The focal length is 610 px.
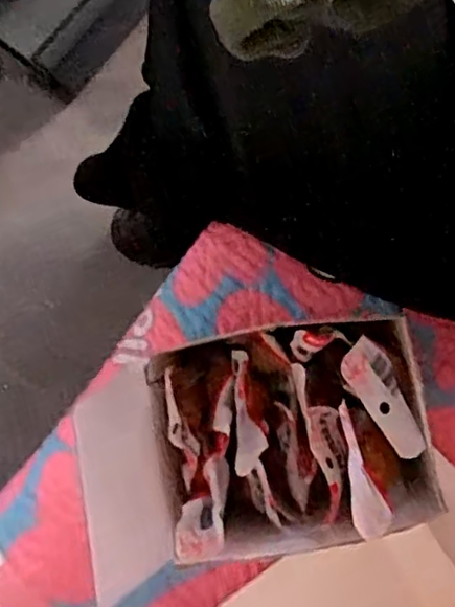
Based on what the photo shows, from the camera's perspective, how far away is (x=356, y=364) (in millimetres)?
413

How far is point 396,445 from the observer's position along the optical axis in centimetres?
41.3

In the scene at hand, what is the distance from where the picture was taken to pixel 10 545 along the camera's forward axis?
603 millimetres

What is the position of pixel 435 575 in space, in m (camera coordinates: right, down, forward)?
(0.198, 0.241, 0.626)

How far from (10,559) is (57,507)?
4.8 centimetres

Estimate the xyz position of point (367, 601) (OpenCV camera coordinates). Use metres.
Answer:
(0.133, 0.257, 0.627)

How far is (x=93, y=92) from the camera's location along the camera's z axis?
1.032 meters

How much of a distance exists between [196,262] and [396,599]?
353mm

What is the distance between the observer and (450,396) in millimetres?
562

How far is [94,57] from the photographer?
984mm

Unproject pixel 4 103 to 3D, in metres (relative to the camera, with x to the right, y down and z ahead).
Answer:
(-0.365, -0.336, 1.029)

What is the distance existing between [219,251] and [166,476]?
232mm

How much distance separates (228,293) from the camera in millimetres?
589

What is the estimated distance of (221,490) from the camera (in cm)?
44.7

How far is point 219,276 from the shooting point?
593 millimetres
